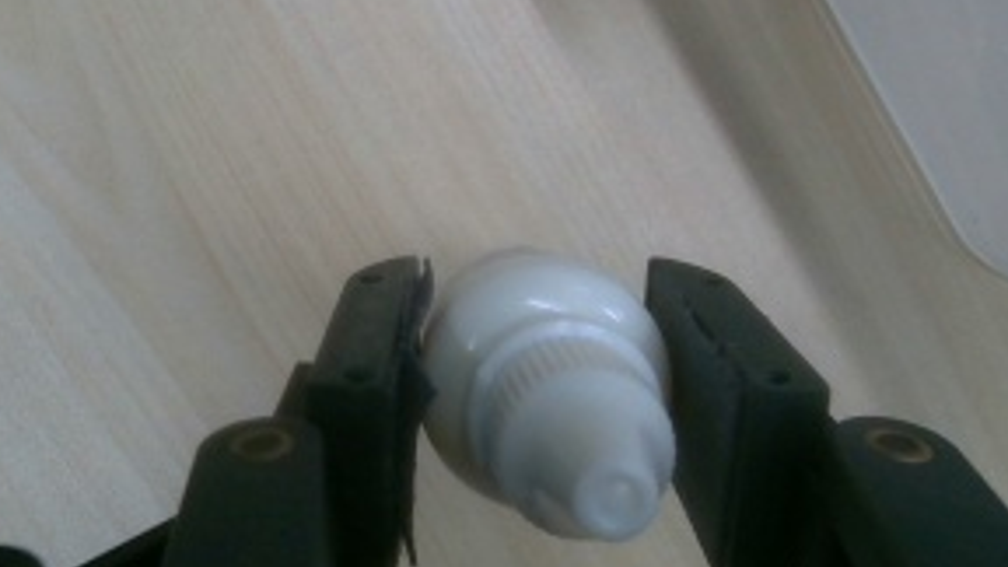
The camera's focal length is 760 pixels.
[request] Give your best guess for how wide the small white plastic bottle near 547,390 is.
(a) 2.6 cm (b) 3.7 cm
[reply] (a) 2.6 cm
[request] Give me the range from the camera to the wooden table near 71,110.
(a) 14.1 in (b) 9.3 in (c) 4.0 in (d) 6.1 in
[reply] (d) 6.1 in
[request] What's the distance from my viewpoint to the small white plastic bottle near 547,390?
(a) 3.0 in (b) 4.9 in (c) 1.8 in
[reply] (a) 3.0 in
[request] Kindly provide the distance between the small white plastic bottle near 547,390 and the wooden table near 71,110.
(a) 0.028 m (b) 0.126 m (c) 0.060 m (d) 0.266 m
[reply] (b) 0.126 m
